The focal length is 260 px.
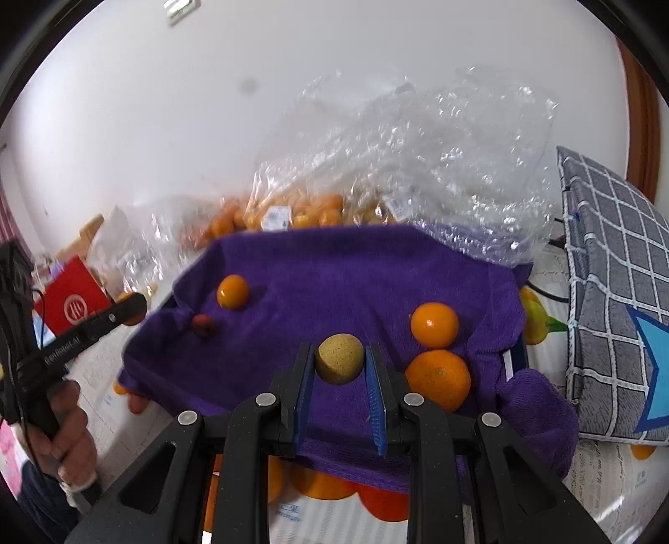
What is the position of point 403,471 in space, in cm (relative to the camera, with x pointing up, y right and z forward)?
(-8.4, 2.9, 9.1)

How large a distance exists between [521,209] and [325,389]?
8.91 inches

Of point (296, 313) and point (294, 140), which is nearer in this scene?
point (296, 313)

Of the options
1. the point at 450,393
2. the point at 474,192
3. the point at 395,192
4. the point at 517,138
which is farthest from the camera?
the point at 395,192

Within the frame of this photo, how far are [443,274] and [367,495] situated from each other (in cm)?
18.5

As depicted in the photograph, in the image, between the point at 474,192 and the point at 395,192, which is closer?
the point at 474,192

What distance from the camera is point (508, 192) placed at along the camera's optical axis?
19.3 cm

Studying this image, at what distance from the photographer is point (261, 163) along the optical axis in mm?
368

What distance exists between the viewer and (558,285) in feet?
0.588

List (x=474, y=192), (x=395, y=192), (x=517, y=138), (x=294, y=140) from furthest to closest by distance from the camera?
(x=294, y=140) → (x=395, y=192) → (x=474, y=192) → (x=517, y=138)

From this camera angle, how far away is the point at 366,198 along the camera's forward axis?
0.964ft

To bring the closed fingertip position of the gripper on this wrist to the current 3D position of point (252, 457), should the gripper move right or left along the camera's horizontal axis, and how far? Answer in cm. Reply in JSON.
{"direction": "left", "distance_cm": 2.3}

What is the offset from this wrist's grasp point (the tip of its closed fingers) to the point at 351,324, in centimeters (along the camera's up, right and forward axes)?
(0.5, 0.8, 7.6)

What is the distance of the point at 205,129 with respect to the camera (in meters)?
0.392

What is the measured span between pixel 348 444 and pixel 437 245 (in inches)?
6.98

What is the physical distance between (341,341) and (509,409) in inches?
4.01

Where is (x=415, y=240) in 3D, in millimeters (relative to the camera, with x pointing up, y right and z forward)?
(42, 71, 233)

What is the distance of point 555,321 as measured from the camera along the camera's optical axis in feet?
0.519

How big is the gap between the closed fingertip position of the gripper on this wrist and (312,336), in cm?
7.8

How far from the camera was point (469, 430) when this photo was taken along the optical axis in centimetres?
6.5

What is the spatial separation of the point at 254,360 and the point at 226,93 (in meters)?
0.452

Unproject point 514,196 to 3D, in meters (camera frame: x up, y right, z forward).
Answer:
(0.082, 0.164, 0.190)

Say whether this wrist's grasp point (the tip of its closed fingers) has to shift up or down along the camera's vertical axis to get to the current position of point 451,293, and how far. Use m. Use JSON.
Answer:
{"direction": "up", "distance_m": 0.029}

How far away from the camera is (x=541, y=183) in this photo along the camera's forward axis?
16.7 cm

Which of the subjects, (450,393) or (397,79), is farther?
(397,79)

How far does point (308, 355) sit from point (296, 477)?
9.1cm

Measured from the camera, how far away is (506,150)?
172 millimetres
